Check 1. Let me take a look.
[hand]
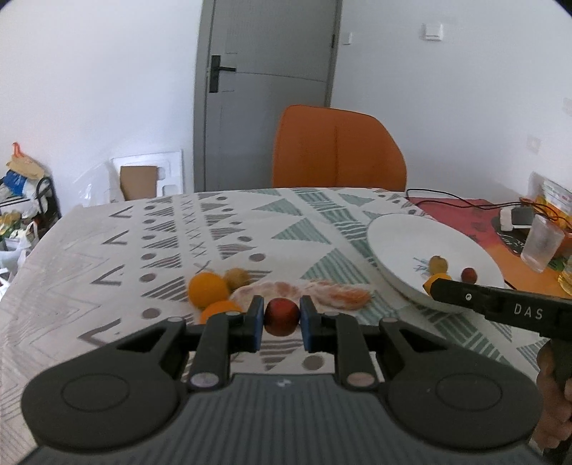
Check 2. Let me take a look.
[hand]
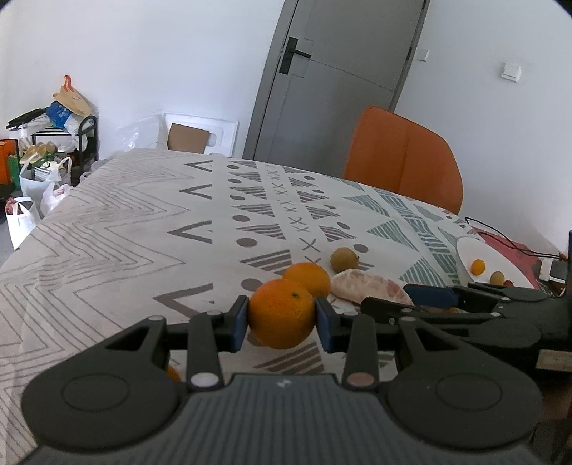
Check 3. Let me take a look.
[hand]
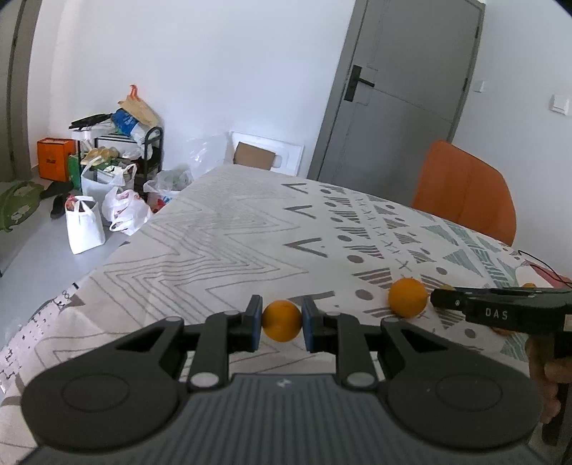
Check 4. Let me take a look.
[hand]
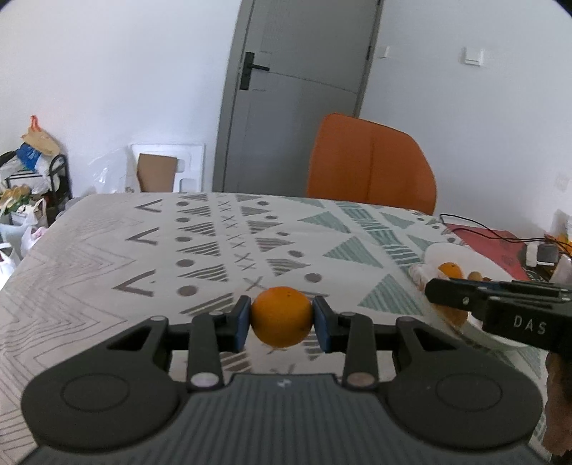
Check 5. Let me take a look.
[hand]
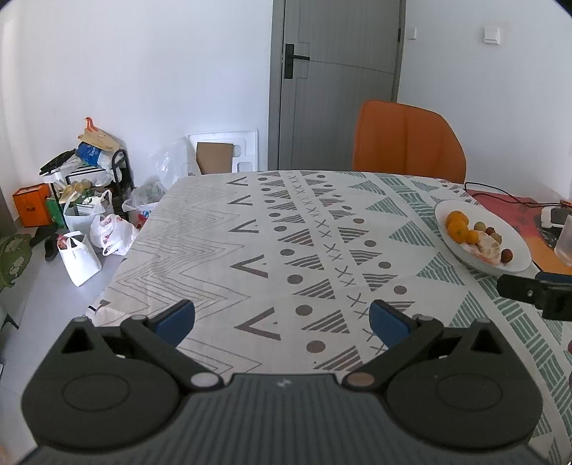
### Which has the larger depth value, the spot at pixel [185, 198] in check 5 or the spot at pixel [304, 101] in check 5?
The spot at pixel [304, 101] in check 5, by depth.

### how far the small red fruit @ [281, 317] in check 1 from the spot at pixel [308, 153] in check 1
Best guess: 66.9 centimeters.

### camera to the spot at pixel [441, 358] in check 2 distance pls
It's roughly 6.1 centimeters from the lens.

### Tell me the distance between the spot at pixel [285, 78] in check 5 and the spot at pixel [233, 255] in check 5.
Straight line: 150.6 centimeters.

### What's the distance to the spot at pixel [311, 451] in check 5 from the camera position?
That's 3.8 centimeters.

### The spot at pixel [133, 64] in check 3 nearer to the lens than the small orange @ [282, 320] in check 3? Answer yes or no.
No.

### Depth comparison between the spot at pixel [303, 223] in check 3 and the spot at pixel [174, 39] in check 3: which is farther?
The spot at pixel [174, 39] in check 3 is the farther one.

